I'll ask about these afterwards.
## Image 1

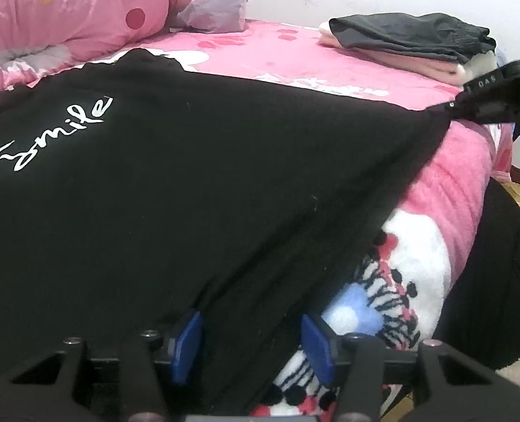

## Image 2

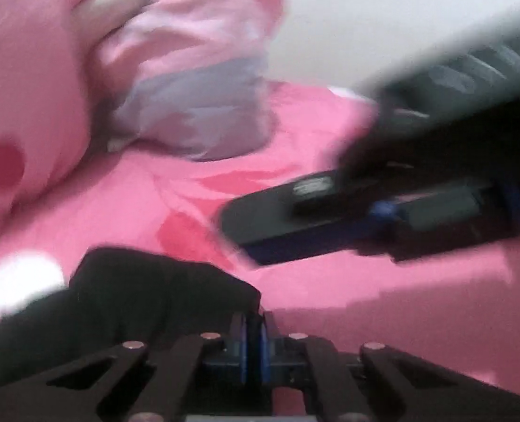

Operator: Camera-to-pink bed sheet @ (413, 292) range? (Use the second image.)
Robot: 165 millimeters
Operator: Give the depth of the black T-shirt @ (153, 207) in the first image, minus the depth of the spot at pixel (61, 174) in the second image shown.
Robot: -68 millimeters
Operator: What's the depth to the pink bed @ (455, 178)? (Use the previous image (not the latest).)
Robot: 268 millimeters
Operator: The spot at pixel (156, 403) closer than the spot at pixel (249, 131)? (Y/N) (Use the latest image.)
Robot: Y
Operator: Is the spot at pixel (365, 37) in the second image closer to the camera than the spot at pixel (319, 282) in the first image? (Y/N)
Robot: N
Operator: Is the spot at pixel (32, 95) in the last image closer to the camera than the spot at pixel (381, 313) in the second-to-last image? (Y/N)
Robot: N
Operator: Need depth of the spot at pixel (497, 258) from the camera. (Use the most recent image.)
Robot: 174 millimeters
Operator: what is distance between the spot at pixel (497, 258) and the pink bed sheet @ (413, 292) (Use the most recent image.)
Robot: 65 millimeters
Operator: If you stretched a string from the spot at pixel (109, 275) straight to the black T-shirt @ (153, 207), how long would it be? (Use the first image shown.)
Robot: 59 millimeters
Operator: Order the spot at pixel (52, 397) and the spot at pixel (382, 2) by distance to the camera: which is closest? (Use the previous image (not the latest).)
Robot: the spot at pixel (52, 397)
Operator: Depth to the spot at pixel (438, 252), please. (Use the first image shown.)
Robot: 213 millimeters
